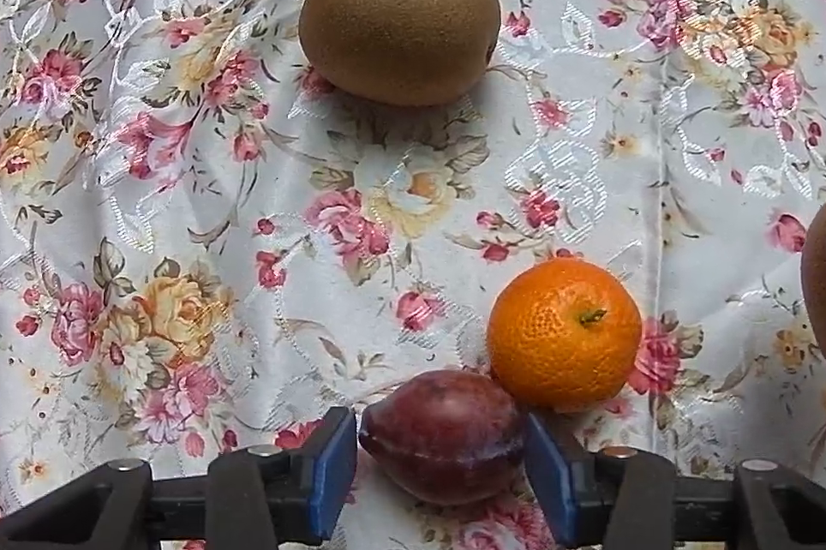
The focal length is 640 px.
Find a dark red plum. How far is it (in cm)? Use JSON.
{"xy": [444, 437], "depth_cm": 14.4}
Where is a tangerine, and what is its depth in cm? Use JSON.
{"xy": [564, 334], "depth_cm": 15.6}
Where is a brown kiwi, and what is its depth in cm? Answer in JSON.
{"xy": [398, 17], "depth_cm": 16.4}
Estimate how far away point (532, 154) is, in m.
0.195
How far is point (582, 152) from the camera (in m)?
0.194
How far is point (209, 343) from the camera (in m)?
0.186
